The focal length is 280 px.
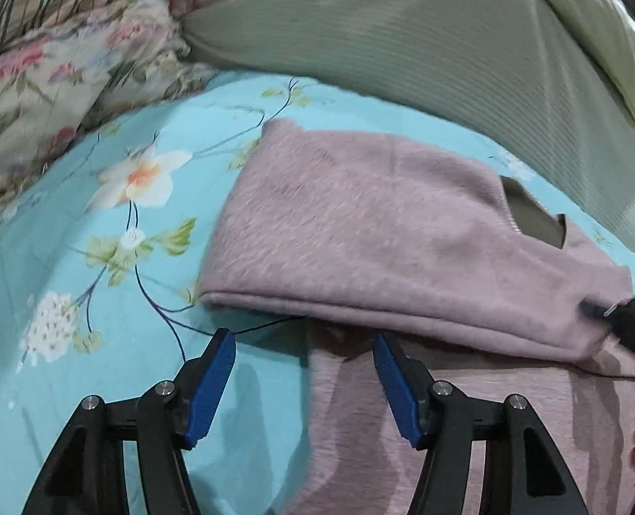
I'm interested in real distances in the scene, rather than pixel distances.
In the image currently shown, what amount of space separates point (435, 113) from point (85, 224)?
18.49 inches

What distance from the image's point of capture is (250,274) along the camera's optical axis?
0.411 feet

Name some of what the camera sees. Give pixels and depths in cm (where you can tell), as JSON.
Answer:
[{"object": "floral pillow", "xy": [51, 78]}, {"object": "green striped pillow", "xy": [399, 43], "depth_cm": 30.8}, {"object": "turquoise floral sheet", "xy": [86, 274], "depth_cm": 13.7}, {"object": "mauve knit sweater", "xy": [399, 230]}]

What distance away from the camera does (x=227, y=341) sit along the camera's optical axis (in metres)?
0.10

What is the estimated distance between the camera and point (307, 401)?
4.70 inches

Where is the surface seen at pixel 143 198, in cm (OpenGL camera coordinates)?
(-14.2, 5.0, -19.0)

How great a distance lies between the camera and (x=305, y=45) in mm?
339

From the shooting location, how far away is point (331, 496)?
0.09 metres

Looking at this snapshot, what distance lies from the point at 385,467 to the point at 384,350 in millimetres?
60

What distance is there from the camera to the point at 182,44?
32.5cm

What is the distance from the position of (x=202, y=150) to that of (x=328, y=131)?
12.6 centimetres

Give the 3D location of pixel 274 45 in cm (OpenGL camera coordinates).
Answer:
(-6.4, 34.2, -34.2)

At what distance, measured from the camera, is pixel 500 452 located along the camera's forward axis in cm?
5.2

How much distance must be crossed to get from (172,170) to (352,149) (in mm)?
167

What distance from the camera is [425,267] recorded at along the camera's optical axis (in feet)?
0.52

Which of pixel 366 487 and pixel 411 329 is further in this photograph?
pixel 411 329

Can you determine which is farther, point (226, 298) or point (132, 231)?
point (132, 231)
